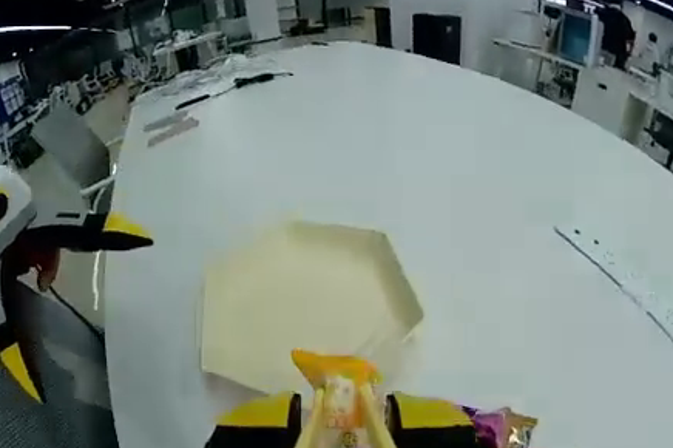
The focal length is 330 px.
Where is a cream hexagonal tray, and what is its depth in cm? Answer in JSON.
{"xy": [307, 303], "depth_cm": 32.2}
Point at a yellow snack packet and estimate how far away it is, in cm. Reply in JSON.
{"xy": [340, 390], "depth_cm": 12.8}
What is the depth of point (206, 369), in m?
0.24
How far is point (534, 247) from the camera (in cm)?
36.4
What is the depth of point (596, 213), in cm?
40.7
